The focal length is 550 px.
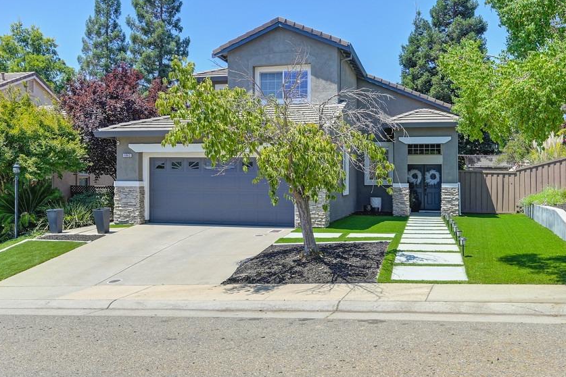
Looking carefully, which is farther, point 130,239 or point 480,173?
point 480,173

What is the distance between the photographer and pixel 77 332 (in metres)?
7.52

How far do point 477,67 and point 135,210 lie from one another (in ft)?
39.6

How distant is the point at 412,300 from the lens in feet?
27.9

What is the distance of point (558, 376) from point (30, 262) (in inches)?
465

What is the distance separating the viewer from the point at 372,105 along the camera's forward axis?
66.6 feet

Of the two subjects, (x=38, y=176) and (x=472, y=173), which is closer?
(x=38, y=176)

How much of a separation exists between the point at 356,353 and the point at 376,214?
14.7 m

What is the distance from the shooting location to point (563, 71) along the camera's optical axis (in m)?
8.10

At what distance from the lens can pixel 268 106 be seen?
440 inches

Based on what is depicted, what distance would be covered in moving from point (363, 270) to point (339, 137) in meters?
2.66

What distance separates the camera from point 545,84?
825 cm

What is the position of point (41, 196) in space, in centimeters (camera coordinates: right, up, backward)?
(-840, -29, -1923)

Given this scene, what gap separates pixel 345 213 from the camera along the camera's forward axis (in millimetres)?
19320

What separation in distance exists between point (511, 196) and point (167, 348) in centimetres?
1777

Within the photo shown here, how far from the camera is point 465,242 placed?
41.8 ft

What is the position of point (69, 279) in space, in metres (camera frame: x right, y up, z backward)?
(-4.55, -1.93, -11.79)

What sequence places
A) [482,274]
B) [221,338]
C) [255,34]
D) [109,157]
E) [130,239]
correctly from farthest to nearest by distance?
[109,157]
[255,34]
[130,239]
[482,274]
[221,338]

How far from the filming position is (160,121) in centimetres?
1831

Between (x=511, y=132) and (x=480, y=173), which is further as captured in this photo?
(x=480, y=173)

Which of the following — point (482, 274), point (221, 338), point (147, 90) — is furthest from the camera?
point (147, 90)

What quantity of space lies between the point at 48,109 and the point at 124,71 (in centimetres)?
365

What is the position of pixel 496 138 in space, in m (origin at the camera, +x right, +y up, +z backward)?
(3.97, 0.93, -10.25)
